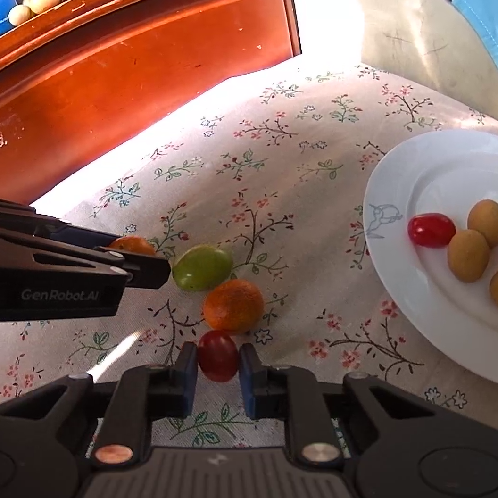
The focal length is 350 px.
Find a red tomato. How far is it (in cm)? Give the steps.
Location: (217, 350)
Edge pixels: (218, 330), (218, 382)
Size in pixels = 382 − 330 = 52 px
True size ≈ 2.0 cm
Depth = focal length × true size / size in pixels = 350 × 2.0 / 52 = 13.5 cm
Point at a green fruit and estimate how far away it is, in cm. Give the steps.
Location: (203, 267)
Edge pixels: (177, 285), (226, 251)
Size in pixels = √((226 − 177)² + (285 − 251)²) = 60 px
True size ≈ 3.5 cm
Depth = focal length × true size / size in pixels = 350 × 3.5 / 60 = 20.4 cm
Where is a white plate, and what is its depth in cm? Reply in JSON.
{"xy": [445, 171], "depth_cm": 20.8}
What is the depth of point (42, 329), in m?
0.225
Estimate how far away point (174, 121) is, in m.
0.353
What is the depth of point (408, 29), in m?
0.252
